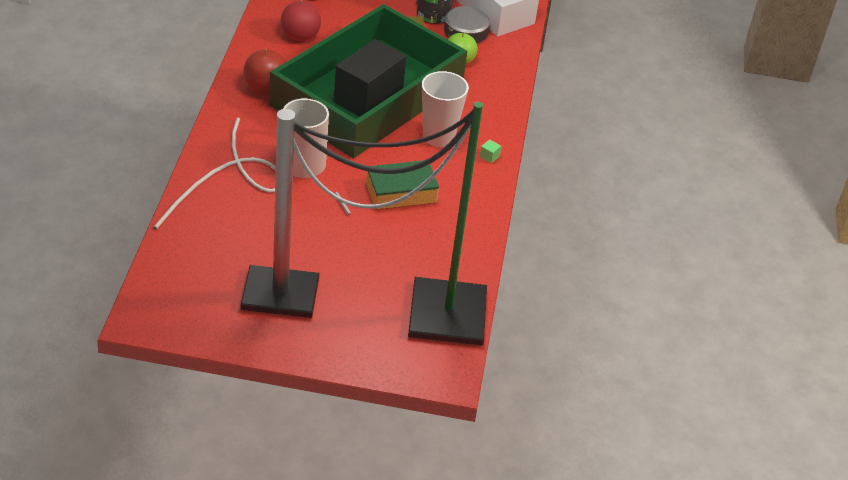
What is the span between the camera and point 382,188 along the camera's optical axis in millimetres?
2386

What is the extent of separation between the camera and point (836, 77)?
4.188m

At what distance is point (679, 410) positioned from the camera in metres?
3.222

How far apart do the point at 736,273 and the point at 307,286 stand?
1.618 m

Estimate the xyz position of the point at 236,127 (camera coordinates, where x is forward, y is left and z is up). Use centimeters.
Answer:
(251.4, 32.3, 19.4)

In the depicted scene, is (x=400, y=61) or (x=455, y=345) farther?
(x=400, y=61)

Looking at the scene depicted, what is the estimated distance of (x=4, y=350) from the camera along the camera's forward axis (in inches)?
124.92

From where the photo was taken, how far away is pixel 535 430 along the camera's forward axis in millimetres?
3145

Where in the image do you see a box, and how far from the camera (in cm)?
(369, 77), 251.9 cm

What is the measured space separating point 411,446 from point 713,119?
144.4 cm

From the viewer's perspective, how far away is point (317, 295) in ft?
7.381

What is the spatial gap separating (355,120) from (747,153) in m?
1.752

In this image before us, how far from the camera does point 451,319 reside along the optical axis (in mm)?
2218

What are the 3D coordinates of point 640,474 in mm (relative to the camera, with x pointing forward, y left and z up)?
(3084, -457, -495)

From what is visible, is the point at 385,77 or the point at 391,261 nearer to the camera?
the point at 391,261

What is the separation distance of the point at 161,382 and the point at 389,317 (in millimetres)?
1069

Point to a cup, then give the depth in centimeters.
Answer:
(442, 104), 245.5 centimeters

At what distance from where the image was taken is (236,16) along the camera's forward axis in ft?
13.585

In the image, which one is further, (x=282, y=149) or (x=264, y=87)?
(x=264, y=87)
